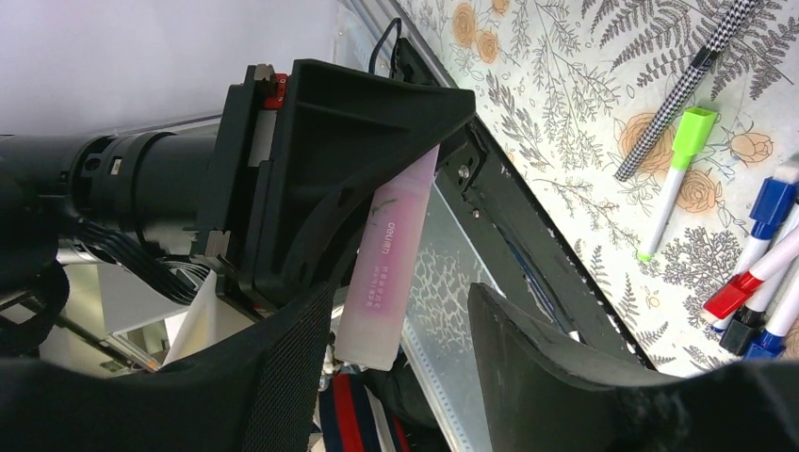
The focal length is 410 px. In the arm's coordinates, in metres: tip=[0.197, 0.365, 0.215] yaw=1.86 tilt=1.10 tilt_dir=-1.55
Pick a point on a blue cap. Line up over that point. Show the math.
Blue cap: at (777, 192)
Where the gripper would land: (730, 157)
Gap right in the image ≈ 0.030 m
Gap up in the image ≈ -0.003 m
Image right, in the arm's axes = (cos(yaw), sin(yaw)) = (cos(1.86), sin(1.86)) = (-0.285, 0.958)
Image up, in the arm's axes = (-sin(yaw), cos(yaw)) = (-0.958, -0.285)
Move = gap right * image right + gap up * image up = 0.030 * (-0.285, 0.958) + (-0.003) * (-0.958, -0.285) = (-0.006, 0.030) m
Target = tip + move = (0.197, 0.365) + (-0.006, 0.030) = (0.191, 0.395) m
Length of the move = sqrt((-0.006)^2 + 0.030^2) = 0.031 m
Lined up before the move (within 0.02 m)? 0.031 >= 0.02, so no
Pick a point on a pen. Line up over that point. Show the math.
Pen: at (697, 121)
Where the gripper would land: (730, 157)
Gap right in the image ≈ -0.018 m
Gap up in the image ≈ 0.017 m
Image right, in the arm's axes = (cos(yaw), sin(yaw)) = (cos(1.86), sin(1.86)) = (-0.285, 0.958)
Image up, in the arm's axes = (-sin(yaw), cos(yaw)) = (-0.958, -0.285)
Move = gap right * image right + gap up * image up = -0.018 * (-0.285, 0.958) + 0.017 * (-0.958, -0.285) = (-0.011, -0.022) m
Target = tip + move = (0.197, 0.365) + (-0.011, -0.022) = (0.186, 0.343) m
Length of the move = sqrt((-0.011)^2 + (-0.022)^2) = 0.025 m
Lined up before the move (within 0.02 m)? 0.025 >= 0.02, so no
